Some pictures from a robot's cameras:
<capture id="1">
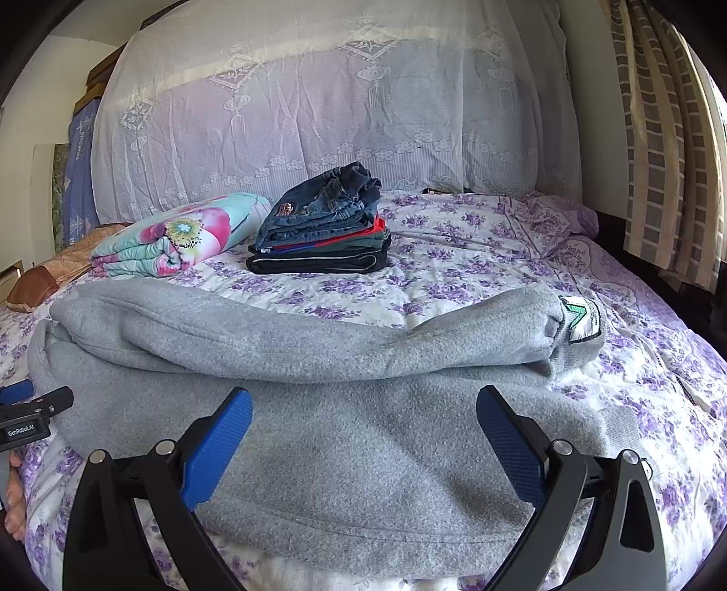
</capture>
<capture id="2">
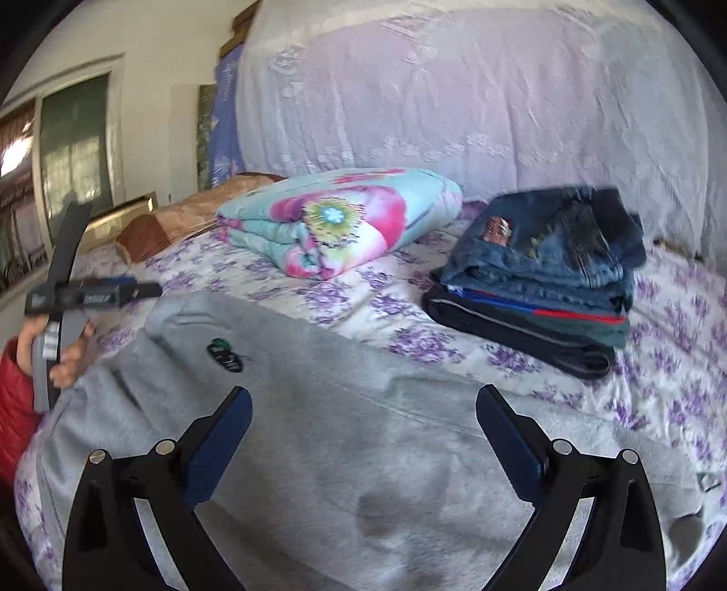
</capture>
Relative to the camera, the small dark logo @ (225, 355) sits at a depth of 24 centimeters.
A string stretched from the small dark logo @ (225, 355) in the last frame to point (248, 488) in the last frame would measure 13 centimeters.
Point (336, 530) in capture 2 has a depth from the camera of 14 centimeters.
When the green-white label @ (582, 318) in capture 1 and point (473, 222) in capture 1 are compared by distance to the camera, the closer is the green-white label @ (582, 318) in capture 1.
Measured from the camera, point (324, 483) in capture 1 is 13 centimeters away.
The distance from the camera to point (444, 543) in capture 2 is 12 centimeters.
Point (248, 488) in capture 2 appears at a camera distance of 16 centimeters.
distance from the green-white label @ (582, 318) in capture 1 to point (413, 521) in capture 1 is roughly 21 centimeters
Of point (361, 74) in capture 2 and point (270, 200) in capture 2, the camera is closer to point (270, 200) in capture 2.
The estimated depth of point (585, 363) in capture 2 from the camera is 23 centimeters.
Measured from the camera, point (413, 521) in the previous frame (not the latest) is 11 centimeters away.
